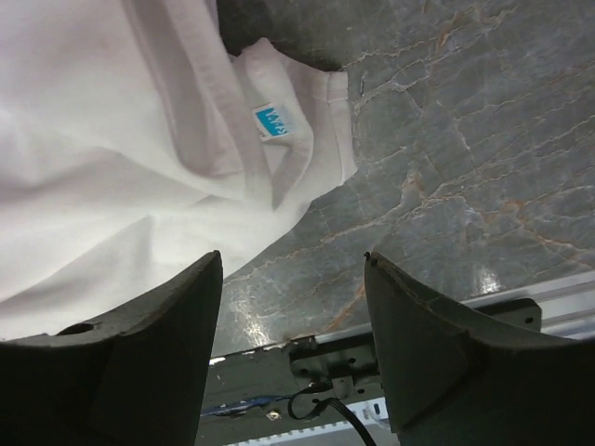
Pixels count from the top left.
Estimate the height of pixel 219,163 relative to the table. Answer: Approximately 63 mm
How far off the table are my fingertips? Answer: Approximately 89 mm
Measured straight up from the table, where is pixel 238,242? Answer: Approximately 17 mm
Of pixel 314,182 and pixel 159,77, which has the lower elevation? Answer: Pixel 314,182
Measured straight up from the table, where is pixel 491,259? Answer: Approximately 0 mm
